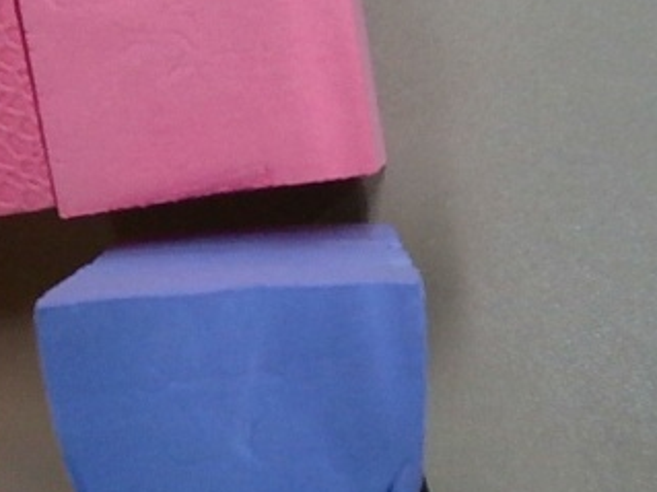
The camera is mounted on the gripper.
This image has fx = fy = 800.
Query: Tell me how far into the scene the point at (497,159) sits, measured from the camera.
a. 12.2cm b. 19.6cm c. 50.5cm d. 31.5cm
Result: b
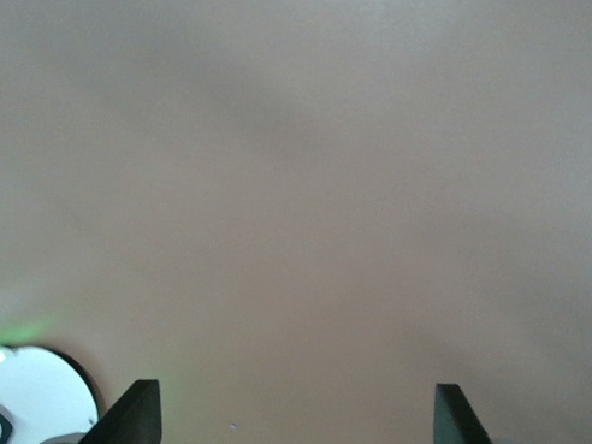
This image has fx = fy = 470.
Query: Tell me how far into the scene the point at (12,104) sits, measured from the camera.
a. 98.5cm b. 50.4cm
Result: b
